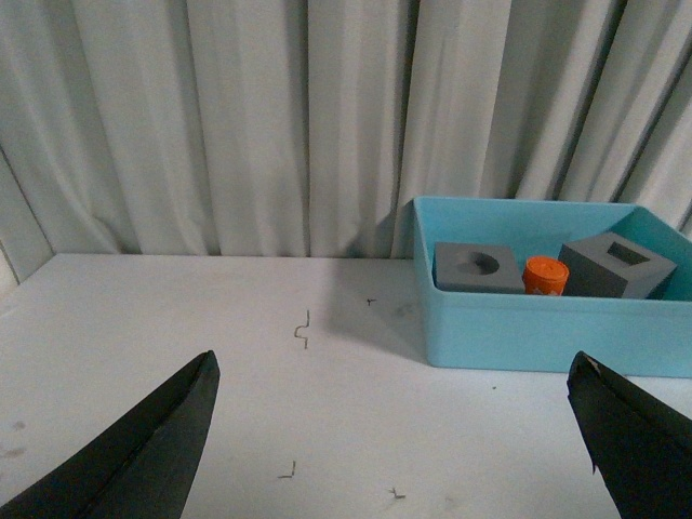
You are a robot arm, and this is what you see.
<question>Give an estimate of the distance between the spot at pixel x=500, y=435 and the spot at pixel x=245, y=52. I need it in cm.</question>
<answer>About 48.2 cm apart.</answer>
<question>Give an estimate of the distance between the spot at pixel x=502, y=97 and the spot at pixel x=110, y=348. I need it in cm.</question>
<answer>About 55.8 cm apart.</answer>
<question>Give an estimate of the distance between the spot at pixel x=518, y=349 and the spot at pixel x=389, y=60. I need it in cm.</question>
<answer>About 35.3 cm apart.</answer>
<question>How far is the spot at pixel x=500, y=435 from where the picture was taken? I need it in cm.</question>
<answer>About 39.5 cm.</answer>
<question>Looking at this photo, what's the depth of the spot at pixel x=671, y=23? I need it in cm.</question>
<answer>The spot at pixel x=671, y=23 sits about 47.3 cm away.</answer>
